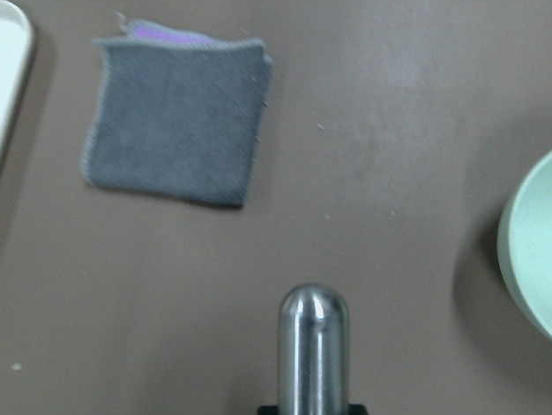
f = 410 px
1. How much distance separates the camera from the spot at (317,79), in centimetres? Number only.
31.4
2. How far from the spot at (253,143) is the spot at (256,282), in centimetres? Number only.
10.2
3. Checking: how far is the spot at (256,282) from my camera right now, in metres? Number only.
0.290
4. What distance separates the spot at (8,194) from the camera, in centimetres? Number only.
31.3
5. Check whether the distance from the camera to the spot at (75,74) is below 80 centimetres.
yes
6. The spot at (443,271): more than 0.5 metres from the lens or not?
no
